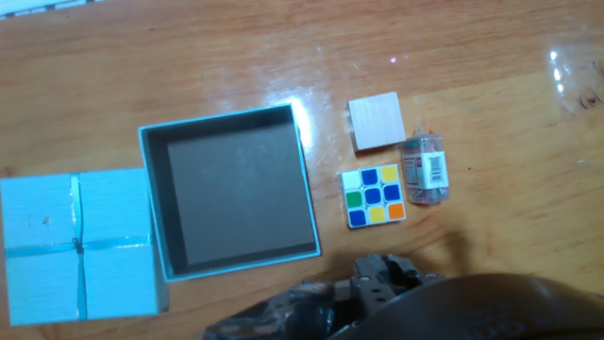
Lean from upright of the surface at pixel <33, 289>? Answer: roughly 90 deg
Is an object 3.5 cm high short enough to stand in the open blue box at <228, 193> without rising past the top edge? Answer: yes
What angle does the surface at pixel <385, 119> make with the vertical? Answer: roughly 89 deg
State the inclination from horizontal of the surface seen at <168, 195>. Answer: roughly 89 deg
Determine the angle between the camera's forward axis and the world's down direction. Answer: roughly 1 deg
